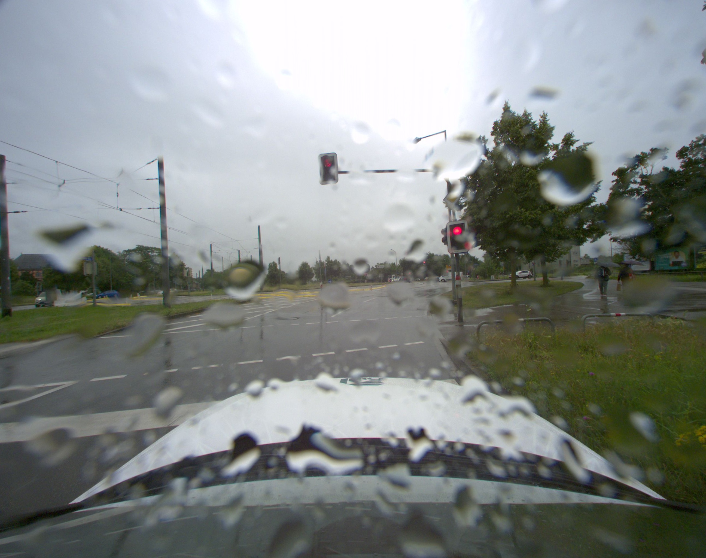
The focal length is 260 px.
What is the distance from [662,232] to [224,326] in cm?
5025

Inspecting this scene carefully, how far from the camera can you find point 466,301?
13.7 meters

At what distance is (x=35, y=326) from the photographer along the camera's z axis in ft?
35.6

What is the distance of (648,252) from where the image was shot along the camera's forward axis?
3524 centimetres

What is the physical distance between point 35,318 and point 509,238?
27813mm

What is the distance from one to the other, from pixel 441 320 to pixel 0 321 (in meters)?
21.0

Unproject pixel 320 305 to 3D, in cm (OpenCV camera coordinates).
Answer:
(-298, 224, 2109)

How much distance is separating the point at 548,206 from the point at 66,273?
251ft

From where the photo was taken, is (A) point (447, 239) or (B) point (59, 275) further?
(B) point (59, 275)

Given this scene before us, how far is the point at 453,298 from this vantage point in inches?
584

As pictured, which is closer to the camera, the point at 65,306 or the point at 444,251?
the point at 444,251

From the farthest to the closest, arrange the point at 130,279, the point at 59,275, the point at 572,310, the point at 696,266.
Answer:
1. the point at 130,279
2. the point at 59,275
3. the point at 696,266
4. the point at 572,310

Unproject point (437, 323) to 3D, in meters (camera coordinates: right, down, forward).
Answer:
(2.52, 1.46, 8.42)

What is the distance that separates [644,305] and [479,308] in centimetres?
515

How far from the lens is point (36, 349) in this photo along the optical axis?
6160 mm

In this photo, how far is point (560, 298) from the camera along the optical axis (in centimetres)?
1327

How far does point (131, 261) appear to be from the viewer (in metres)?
71.0

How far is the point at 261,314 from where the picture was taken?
1149cm

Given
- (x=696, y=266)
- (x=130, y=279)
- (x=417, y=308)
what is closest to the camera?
(x=417, y=308)

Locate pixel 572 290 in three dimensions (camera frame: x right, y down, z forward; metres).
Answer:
(14.31, 0.88, 17.57)

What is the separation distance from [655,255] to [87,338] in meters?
53.7

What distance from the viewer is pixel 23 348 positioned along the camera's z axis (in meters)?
6.42

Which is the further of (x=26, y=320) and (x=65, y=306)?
(x=65, y=306)
